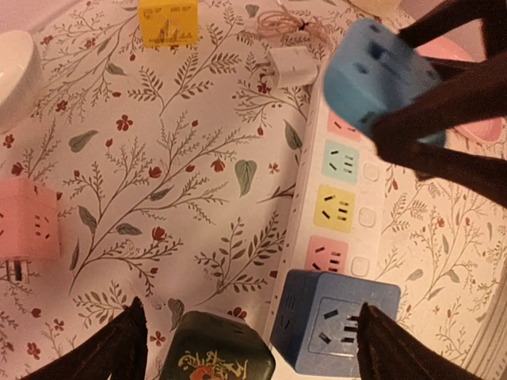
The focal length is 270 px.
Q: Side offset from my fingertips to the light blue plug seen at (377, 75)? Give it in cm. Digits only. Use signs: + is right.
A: 4.6
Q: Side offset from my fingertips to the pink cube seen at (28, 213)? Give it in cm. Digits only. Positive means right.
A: -16.2
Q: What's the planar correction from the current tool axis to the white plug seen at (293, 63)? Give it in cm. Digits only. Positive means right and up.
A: 4.1, 9.1
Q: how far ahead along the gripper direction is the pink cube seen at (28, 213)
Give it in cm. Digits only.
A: 6.4
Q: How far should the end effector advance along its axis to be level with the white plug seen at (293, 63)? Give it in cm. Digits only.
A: 21.4
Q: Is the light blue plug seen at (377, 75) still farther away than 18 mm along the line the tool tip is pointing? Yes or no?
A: Yes
